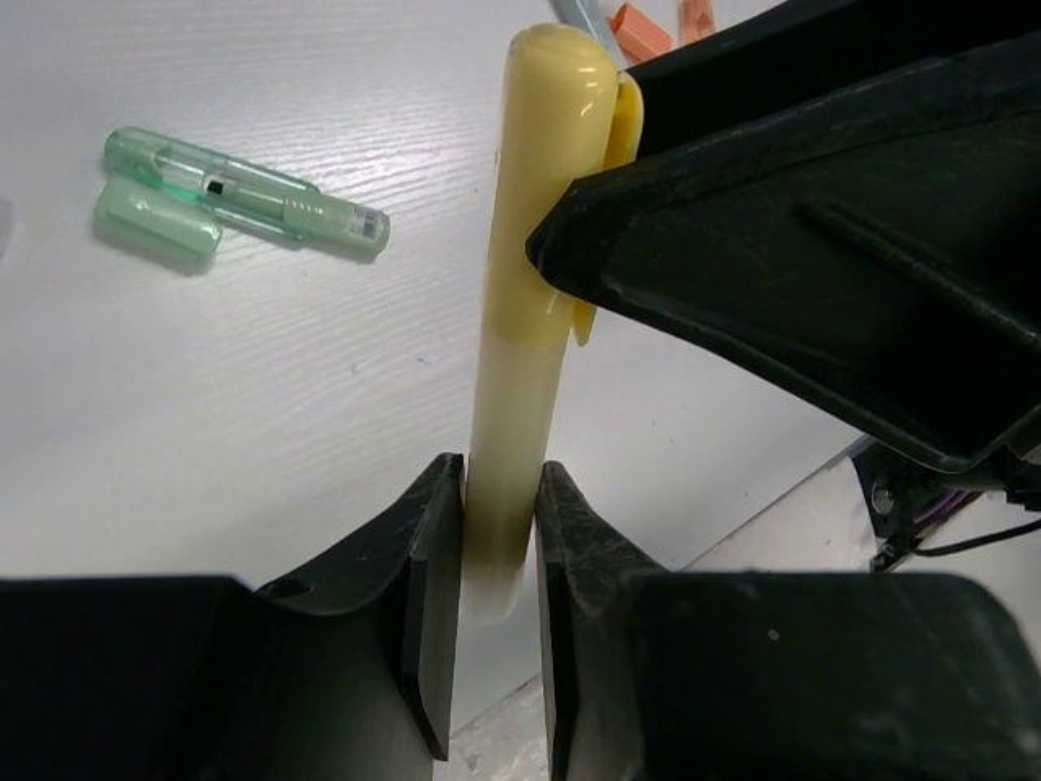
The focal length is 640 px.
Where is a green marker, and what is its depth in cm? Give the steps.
Position in the image: (251, 196)
Opposite edges: (235, 226), (255, 167)
Apparent size = sqrt((255 - 235)^2 + (226 - 167)^2) = 62 px
True size ≈ 2.7 cm
Distance from the camera = focal length * true size / apparent size = 640 * 2.7 / 62 = 27.9 cm
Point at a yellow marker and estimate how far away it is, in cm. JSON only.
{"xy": [573, 121], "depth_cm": 7.9}
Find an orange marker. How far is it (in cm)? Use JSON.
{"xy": [641, 39], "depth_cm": 39.2}
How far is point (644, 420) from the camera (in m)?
0.396
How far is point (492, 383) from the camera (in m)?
0.107
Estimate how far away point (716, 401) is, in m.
0.429
